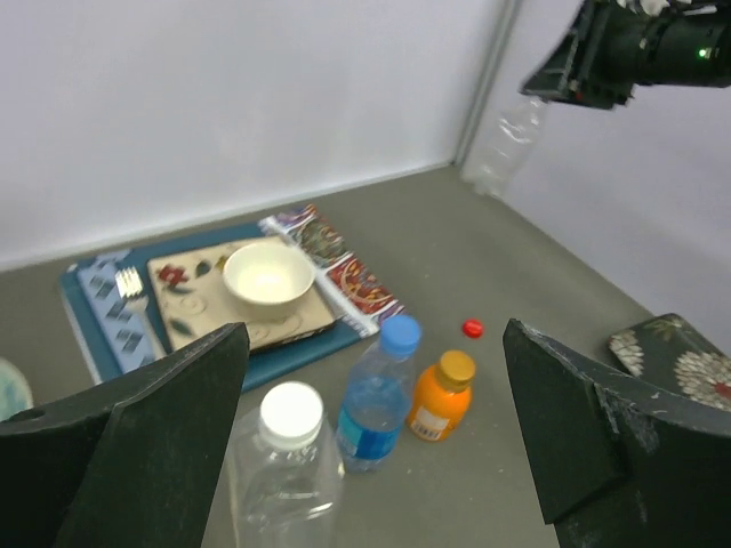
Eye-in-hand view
If objects are stored in an array ordered by image column, with index 0 at the left, which gets index 0: the blue cap near <400, 330> or the white cap near <290, 411>?
Answer: the white cap
If a box is put right beside the blue cap near <400, 330> on its right-hand side in the picture, is it horizontally closer to the white cap near <290, 411> than the blue cap near <400, 330> is?
Answer: no
